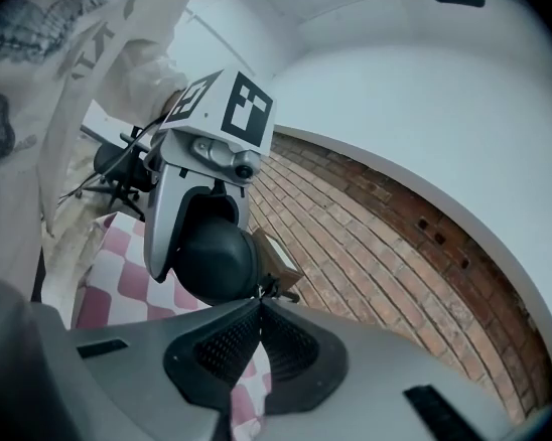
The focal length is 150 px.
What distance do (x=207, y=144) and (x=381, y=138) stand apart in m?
0.621

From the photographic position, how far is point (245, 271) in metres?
0.105

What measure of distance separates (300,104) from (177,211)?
3.869 feet

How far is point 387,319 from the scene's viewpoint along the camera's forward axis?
14.04 inches

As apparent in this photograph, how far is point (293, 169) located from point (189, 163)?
2.725 feet

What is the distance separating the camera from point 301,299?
0.538 m

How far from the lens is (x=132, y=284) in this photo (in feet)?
0.768

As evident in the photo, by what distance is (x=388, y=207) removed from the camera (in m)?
0.500

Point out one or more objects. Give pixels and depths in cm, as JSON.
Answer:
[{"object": "case", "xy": [212, 256], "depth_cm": 10.4}]

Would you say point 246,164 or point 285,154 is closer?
point 246,164

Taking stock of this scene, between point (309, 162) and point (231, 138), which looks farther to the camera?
point (309, 162)

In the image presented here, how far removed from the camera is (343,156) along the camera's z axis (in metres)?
0.708

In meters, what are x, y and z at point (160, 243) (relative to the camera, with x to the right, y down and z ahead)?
(-0.091, 0.017, 0.101)

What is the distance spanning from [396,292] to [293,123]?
0.987 metres

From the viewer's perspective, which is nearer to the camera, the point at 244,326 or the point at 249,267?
the point at 244,326

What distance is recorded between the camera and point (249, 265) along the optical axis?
0.110 meters

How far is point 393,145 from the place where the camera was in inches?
17.04

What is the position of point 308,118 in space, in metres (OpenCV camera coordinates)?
(0.195, -0.592, 0.790)
